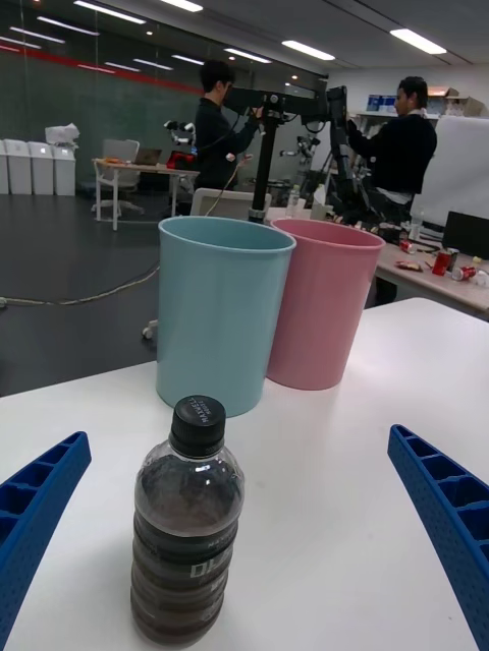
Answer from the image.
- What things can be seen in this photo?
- A dark drink bottle and two bins stand on a white table, with two people, desks and robot arms behind them.
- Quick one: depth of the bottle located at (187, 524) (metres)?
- About 0.22 m
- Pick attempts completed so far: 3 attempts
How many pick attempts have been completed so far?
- 3 attempts have been completed so far.
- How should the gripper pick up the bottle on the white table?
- Gently, around its middle, keeping it upright.
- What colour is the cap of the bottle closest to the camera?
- The cap is black.
